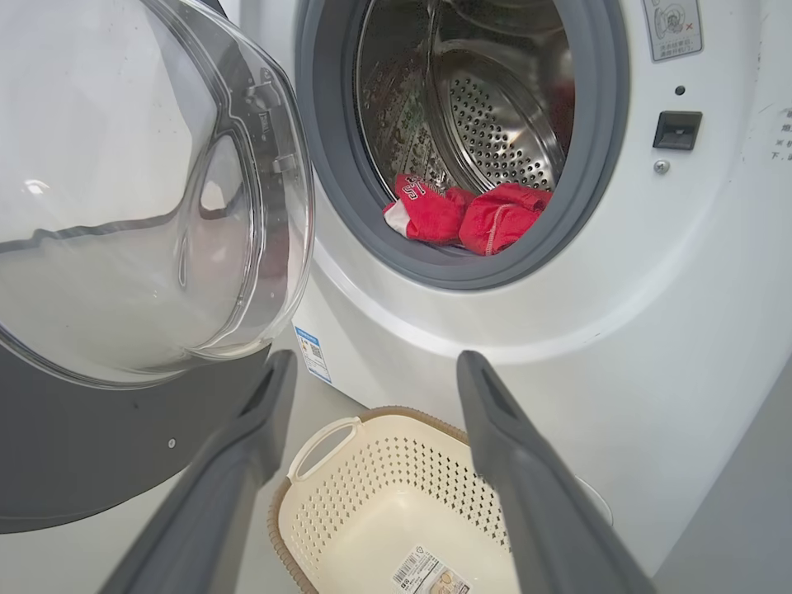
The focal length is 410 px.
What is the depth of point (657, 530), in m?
0.360
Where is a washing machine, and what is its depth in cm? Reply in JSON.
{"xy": [706, 101], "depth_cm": 21.6}
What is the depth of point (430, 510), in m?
0.515
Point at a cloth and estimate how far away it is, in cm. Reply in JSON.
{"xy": [505, 211], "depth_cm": 40.9}
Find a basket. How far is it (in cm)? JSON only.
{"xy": [384, 516], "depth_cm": 52.0}
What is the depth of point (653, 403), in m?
0.304
